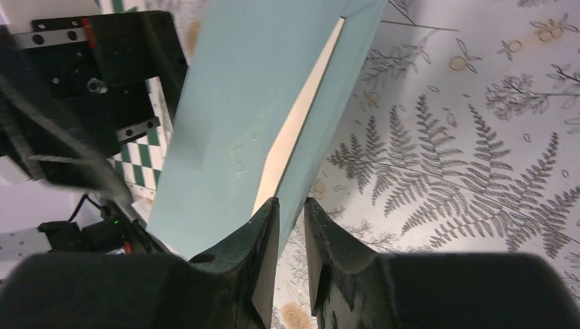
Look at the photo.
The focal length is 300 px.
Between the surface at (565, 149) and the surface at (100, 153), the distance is 274 millimeters.
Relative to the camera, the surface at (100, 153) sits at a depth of 194 millimeters.
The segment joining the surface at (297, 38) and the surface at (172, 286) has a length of 178 millimeters.
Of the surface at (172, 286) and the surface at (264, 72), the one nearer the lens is the surface at (172, 286).
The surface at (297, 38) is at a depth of 184 millimeters.
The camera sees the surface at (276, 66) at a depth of 190 millimeters.
